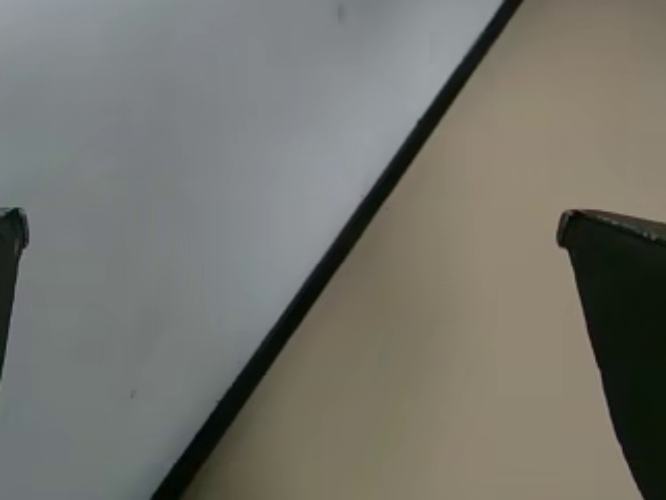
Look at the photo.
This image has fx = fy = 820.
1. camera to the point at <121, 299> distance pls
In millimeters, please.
144 mm from the camera.
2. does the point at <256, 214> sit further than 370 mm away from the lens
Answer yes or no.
No.
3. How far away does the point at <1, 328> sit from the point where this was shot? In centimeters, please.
Somewhere near 9.6 cm.
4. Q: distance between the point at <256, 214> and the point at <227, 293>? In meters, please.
They're about 0.017 m apart.
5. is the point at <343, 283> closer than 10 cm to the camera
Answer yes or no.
No.
